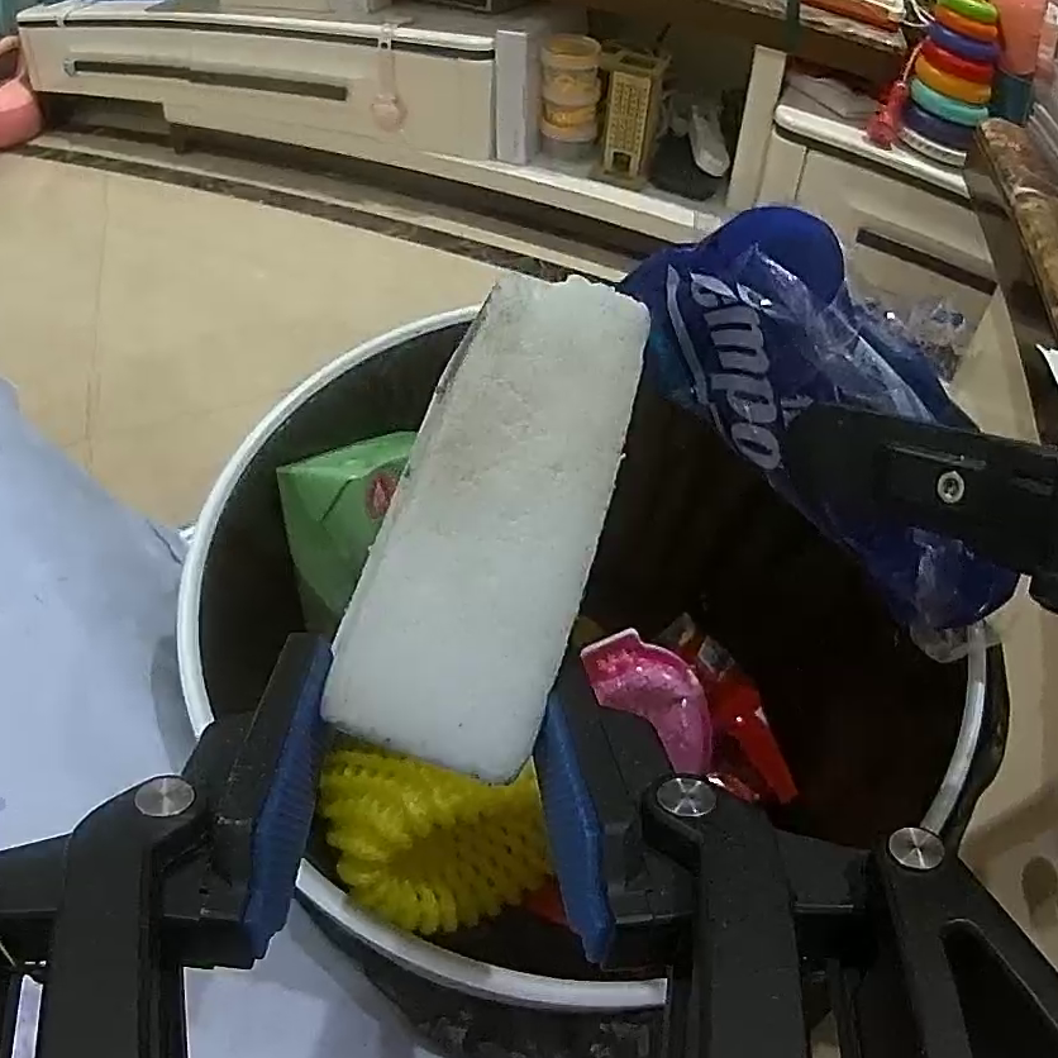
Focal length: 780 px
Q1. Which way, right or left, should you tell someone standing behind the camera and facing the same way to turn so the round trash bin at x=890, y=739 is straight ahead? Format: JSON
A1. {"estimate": "right"}

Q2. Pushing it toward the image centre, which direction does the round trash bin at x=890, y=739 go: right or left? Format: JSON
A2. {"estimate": "left"}

